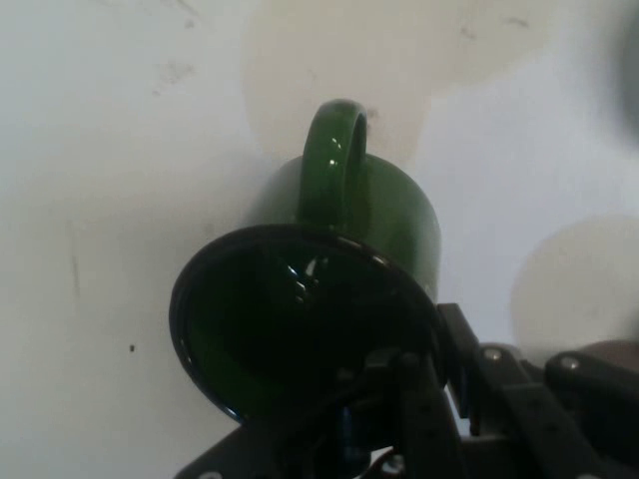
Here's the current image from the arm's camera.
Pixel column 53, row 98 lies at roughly 13.5 in from the camera.
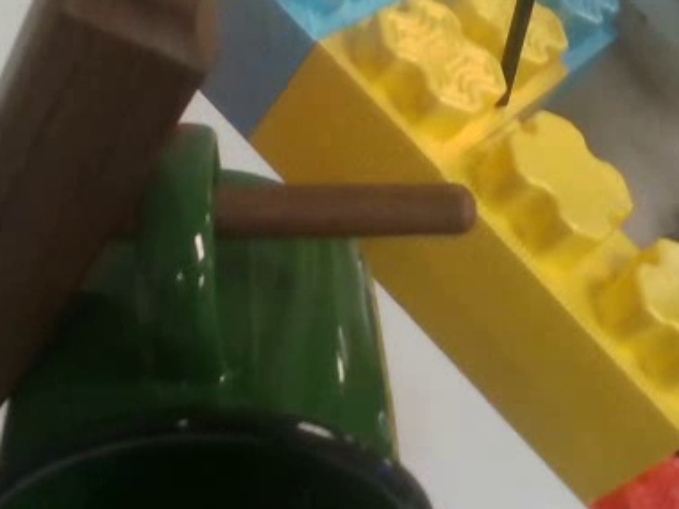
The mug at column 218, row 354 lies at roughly 6.6 in from the camera.
